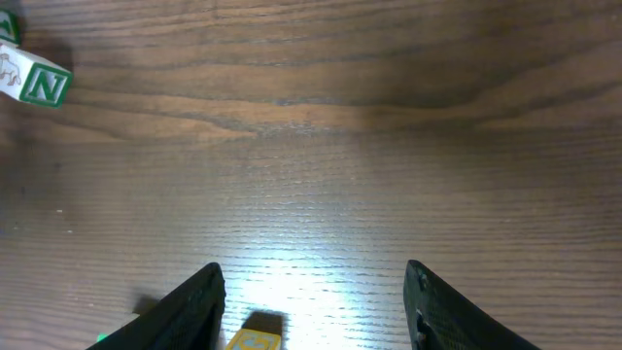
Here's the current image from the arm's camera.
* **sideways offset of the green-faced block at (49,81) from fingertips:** 0.19 m to the left
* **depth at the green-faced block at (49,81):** 0.23 m
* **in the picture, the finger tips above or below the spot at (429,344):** above
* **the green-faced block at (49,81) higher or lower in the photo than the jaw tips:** higher
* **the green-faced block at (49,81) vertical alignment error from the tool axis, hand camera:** 0.04 m up
